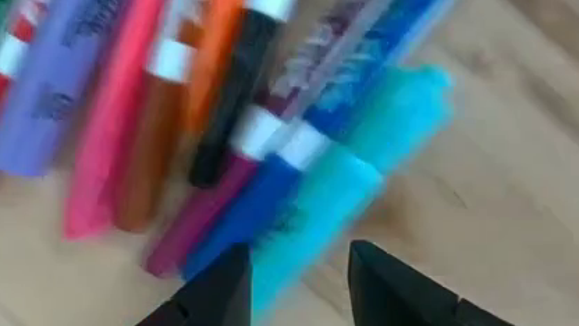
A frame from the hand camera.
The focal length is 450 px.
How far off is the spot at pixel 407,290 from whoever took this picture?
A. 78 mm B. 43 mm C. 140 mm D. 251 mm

A

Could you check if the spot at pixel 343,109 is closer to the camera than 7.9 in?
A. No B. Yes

B

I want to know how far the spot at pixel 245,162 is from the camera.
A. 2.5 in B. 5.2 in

B

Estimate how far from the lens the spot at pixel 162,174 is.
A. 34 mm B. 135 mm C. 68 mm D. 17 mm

B

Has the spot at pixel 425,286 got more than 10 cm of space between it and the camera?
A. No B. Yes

A

